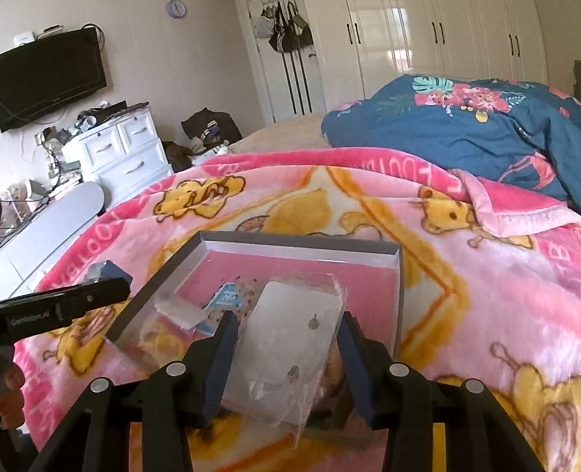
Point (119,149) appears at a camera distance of 1231 mm.
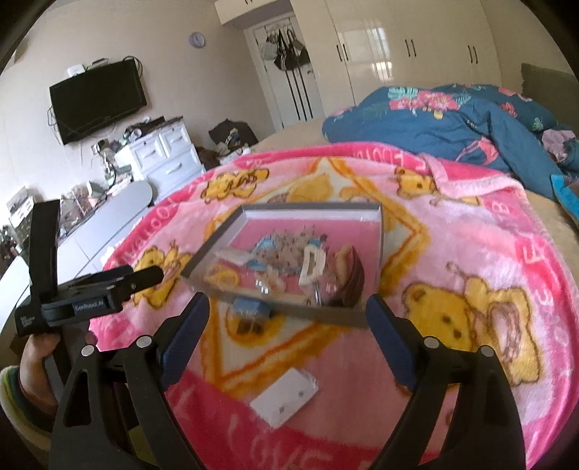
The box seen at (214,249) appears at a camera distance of 422 mm.
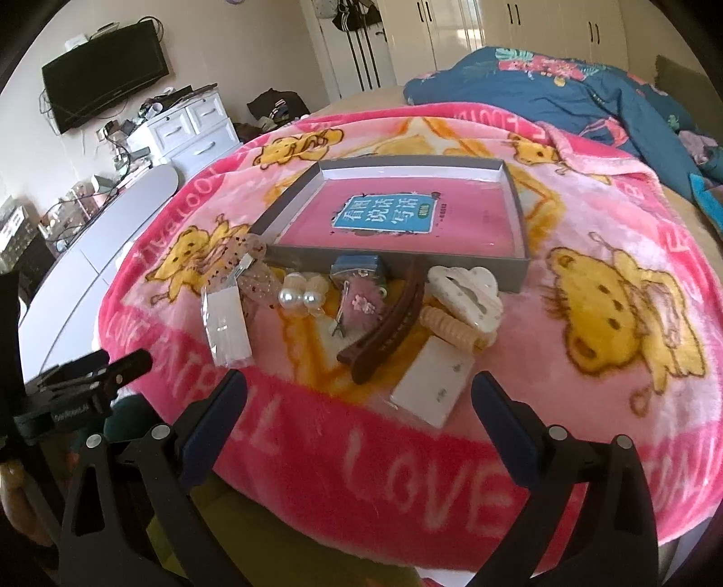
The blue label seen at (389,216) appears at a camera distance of 335 mm.
